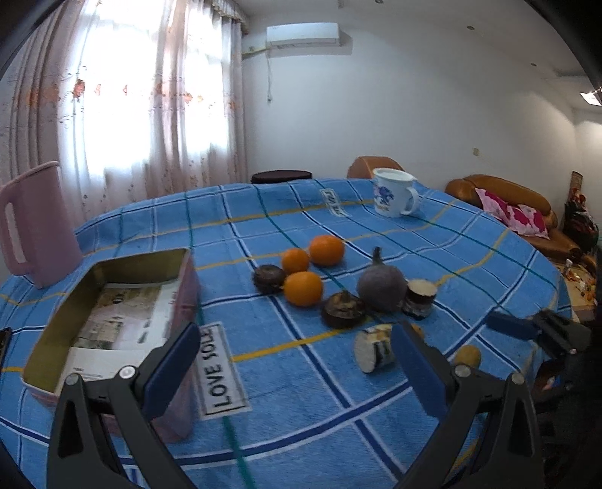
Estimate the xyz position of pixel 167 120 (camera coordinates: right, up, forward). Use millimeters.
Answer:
(-820, 883, 1124)

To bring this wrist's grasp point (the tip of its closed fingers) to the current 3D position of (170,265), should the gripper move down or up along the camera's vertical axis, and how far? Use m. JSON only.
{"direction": "up", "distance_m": 0.026}

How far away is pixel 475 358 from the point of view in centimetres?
12.7

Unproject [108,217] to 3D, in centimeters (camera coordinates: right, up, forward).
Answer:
(-40.8, 8.8, 37.6)

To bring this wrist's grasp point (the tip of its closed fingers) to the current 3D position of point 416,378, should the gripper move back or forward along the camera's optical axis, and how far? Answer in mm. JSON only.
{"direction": "back", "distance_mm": 55}

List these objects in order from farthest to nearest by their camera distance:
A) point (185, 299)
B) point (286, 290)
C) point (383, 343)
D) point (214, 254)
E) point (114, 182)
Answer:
point (114, 182)
point (214, 254)
point (286, 290)
point (185, 299)
point (383, 343)

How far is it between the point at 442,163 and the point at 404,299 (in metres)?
2.800

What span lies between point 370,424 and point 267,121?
2.767 m

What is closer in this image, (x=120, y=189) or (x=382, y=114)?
(x=120, y=189)

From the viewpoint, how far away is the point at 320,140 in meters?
2.320

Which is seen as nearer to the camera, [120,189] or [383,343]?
[383,343]

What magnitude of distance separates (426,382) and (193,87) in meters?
2.062

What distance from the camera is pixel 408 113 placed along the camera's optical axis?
197.4 cm

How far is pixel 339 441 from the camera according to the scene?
4.17 inches

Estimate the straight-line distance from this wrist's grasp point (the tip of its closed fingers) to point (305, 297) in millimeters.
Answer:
87

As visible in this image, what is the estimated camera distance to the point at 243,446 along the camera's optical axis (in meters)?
0.103

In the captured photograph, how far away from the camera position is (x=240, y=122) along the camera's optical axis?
83.48 inches

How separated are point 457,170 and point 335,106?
1.659 metres

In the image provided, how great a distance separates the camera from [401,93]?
187.8cm

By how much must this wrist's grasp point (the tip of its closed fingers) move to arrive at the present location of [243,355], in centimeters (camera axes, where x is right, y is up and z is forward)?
(-4.1, -4.5, 4.0)

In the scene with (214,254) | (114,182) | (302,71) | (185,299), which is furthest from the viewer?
(302,71)

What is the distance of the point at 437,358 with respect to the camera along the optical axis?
0.231 feet

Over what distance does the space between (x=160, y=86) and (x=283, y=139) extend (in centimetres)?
163.3

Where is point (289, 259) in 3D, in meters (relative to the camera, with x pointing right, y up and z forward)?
(-0.006, -0.002, 0.266)

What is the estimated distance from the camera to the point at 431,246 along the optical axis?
1.144ft

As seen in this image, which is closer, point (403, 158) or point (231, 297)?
point (231, 297)

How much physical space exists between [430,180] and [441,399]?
2.889 metres
